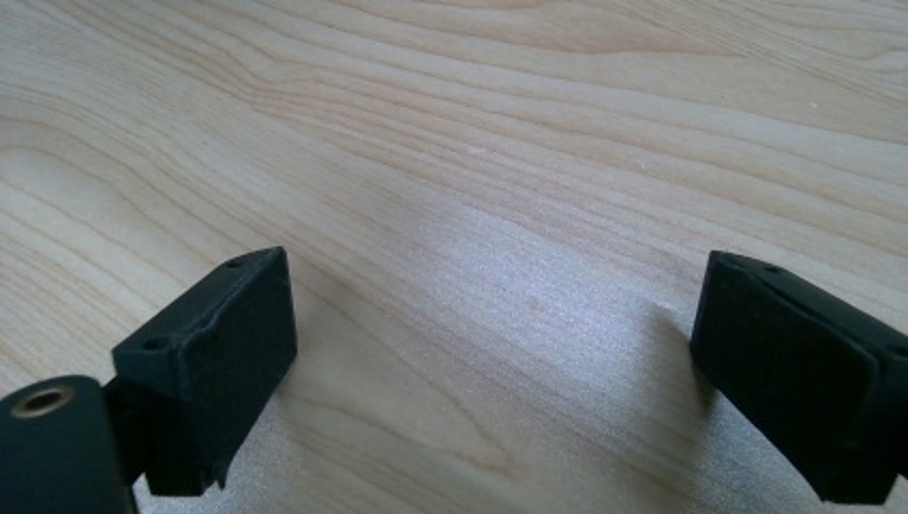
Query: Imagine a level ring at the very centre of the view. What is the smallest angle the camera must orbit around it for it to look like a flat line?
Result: 64°
